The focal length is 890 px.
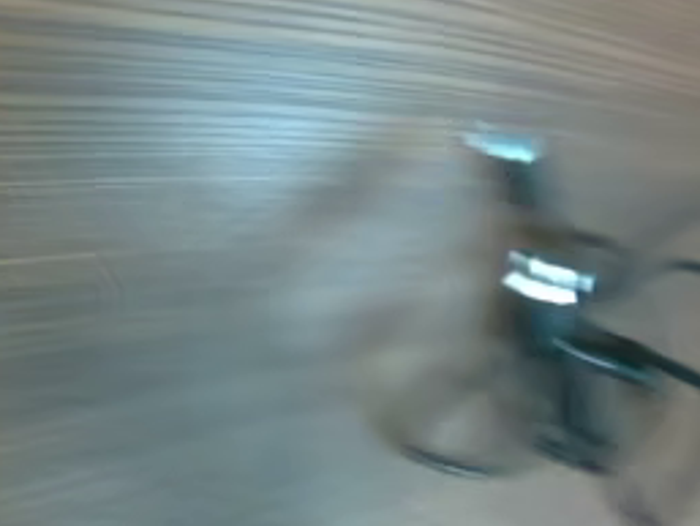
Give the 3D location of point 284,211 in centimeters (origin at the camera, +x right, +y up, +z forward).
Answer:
(-1.6, 1.2, 21.5)

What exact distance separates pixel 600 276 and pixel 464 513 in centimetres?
10.0

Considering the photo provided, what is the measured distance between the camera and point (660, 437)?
1.322 feet

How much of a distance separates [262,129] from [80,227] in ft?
0.17

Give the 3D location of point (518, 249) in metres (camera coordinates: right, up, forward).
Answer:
(0.052, 0.004, 0.295)

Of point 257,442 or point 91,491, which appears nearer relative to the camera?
point 91,491

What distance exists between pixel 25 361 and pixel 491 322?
0.535 feet

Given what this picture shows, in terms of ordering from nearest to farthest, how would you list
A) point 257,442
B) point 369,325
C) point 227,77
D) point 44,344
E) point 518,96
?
point 44,344, point 227,77, point 257,442, point 369,325, point 518,96

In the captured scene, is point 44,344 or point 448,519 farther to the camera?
point 448,519

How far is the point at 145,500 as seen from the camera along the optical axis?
0.648 ft

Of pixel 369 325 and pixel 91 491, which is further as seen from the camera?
pixel 369 325

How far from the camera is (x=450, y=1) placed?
248 millimetres

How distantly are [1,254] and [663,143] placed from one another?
0.27m

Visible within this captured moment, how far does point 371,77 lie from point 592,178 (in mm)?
120

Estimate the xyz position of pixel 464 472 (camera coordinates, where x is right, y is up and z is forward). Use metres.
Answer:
(0.035, -0.067, 0.295)

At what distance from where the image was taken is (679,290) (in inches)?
15.35

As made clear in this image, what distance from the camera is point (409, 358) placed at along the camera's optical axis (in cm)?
26.3

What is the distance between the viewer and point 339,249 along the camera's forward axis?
232mm

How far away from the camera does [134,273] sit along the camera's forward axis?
18.5cm

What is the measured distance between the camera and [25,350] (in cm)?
16.8

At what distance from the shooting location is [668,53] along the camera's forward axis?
34.7 cm

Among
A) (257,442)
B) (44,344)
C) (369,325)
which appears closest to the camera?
(44,344)

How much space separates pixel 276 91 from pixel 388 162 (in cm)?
4.5
